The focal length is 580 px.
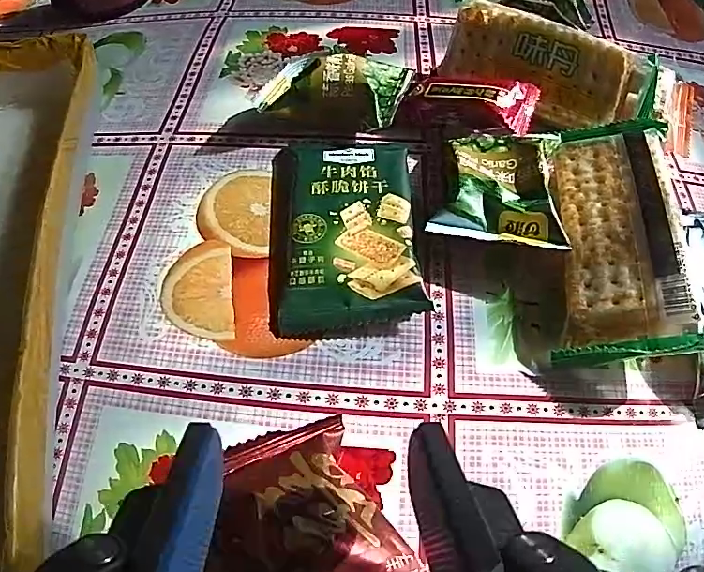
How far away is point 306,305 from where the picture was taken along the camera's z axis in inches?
7.78

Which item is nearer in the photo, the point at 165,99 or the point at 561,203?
the point at 561,203

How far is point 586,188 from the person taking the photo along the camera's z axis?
0.21 meters

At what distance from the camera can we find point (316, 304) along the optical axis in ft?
0.65

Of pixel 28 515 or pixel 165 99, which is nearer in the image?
pixel 28 515

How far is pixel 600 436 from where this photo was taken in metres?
0.18

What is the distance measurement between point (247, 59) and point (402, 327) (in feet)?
0.59

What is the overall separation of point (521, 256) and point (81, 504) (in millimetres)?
181

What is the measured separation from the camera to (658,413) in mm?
182

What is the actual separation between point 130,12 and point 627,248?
32.8 cm

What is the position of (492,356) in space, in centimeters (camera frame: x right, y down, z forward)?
(4.8, 2.4, 19.2)

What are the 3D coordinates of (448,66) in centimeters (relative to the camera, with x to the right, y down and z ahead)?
(4.7, -10.5, 25.9)

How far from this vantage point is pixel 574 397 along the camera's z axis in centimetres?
18.5

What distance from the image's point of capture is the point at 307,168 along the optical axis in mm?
231

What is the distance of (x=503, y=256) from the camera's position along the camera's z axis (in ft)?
0.72

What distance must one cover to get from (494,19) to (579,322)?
15.3 cm

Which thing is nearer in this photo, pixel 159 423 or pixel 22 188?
pixel 159 423

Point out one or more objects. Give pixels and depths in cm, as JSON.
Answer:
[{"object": "table", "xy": [601, 454], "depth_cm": 17.3}, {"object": "box", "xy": [38, 237], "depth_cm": 17.0}, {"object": "maroon packet", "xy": [310, 537], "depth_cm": 12.1}, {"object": "green pack", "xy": [346, 237], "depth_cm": 21.0}]
